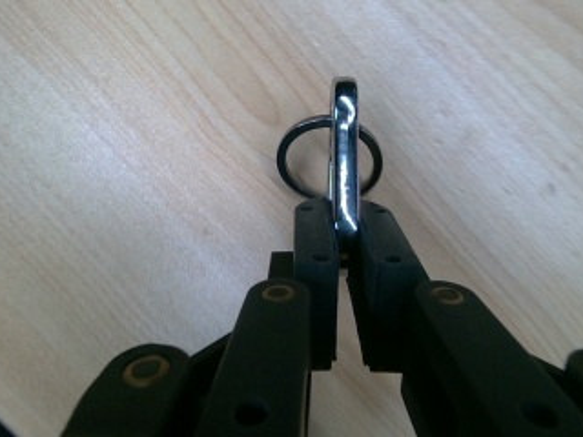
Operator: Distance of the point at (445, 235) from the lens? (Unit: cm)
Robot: 12.2 centimetres
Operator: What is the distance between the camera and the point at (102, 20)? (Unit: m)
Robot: 0.122 metres
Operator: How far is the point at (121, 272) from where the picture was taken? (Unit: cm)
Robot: 12.7 centimetres
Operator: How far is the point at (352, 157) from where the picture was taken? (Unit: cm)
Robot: 9.0 centimetres
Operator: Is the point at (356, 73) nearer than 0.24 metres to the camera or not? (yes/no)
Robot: yes
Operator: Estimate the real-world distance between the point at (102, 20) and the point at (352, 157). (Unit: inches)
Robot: 3.6 inches
